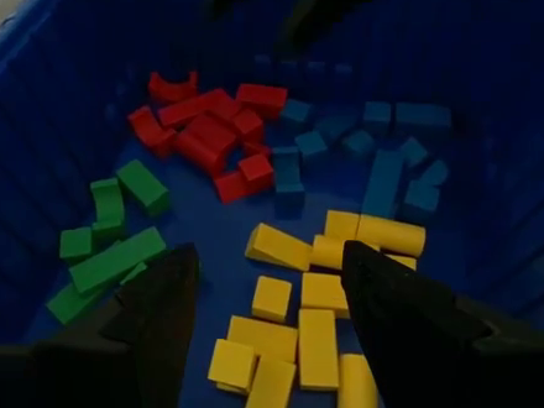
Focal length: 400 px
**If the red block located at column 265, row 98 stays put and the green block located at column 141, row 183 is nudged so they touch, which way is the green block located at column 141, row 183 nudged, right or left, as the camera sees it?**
right

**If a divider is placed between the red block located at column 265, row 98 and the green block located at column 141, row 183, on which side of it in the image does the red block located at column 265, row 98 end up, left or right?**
right

